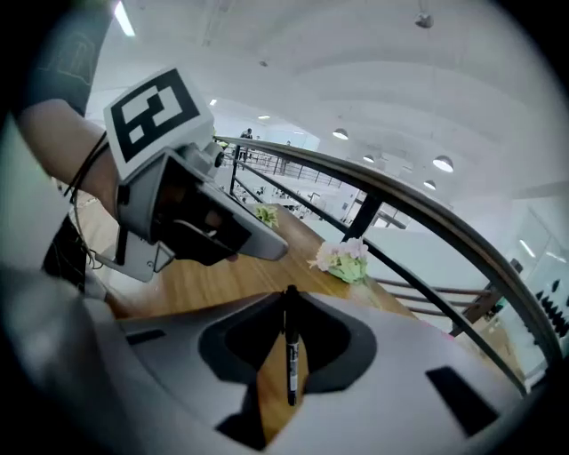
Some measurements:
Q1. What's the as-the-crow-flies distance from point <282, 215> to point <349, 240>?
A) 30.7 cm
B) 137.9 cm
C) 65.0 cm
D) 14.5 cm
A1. A

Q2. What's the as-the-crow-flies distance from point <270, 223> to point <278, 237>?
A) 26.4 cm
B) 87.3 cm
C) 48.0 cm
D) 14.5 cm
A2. A

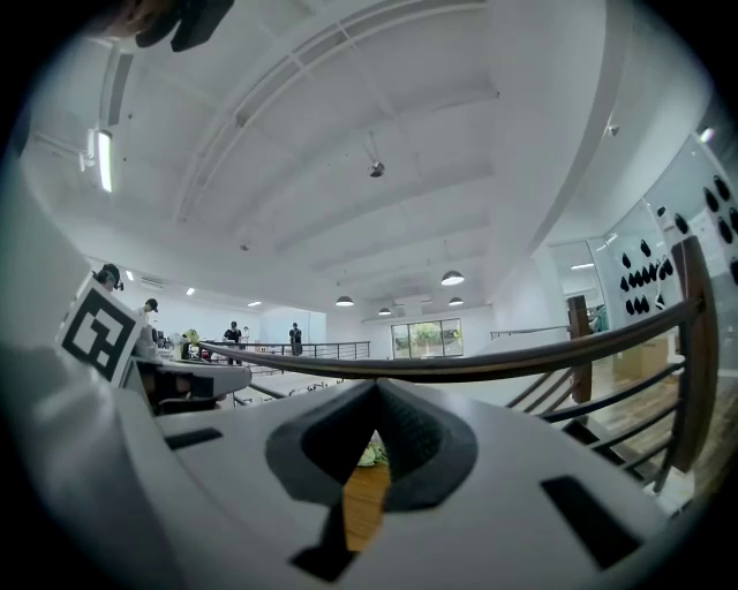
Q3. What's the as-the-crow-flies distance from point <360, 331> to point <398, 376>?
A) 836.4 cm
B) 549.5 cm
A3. B

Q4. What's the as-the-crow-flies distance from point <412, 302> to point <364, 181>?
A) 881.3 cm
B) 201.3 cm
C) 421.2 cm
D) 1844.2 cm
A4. C

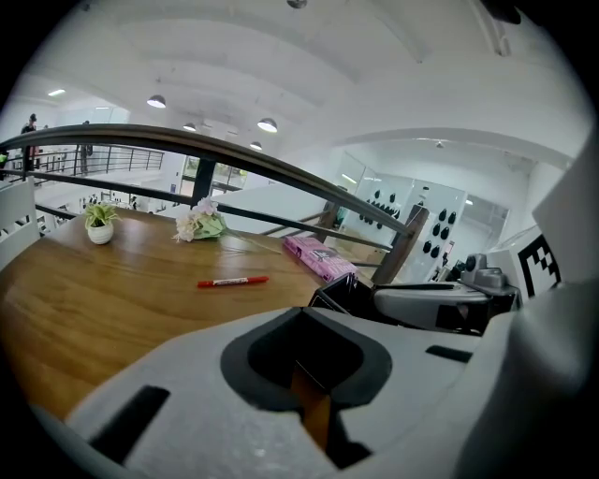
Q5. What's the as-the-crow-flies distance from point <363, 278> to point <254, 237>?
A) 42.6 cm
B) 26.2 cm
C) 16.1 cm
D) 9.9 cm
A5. A

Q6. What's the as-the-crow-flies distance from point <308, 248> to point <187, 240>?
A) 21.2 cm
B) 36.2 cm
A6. B

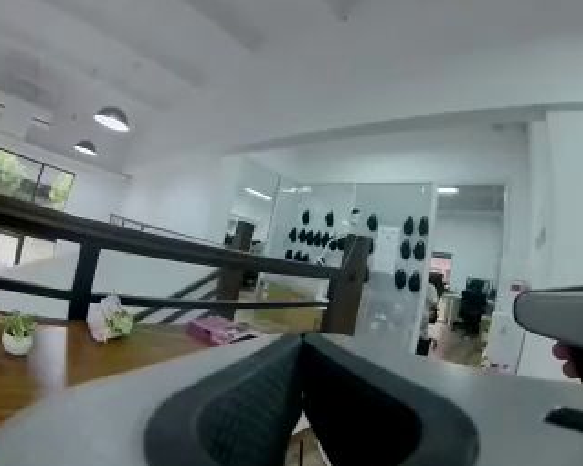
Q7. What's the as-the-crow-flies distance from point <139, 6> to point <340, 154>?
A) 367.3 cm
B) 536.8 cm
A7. A

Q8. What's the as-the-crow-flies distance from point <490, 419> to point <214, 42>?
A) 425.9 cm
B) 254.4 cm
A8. A

